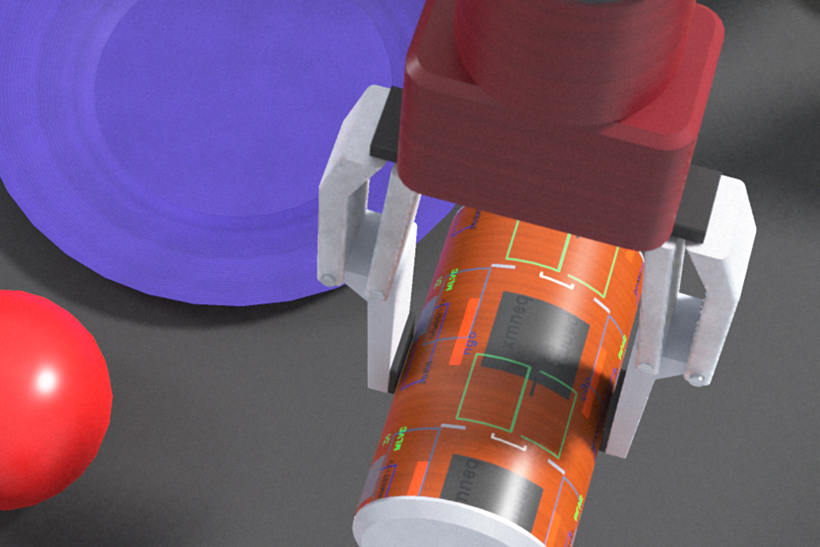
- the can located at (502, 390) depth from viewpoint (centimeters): 69.3
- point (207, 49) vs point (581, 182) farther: point (207, 49)
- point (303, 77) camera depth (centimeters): 98.5
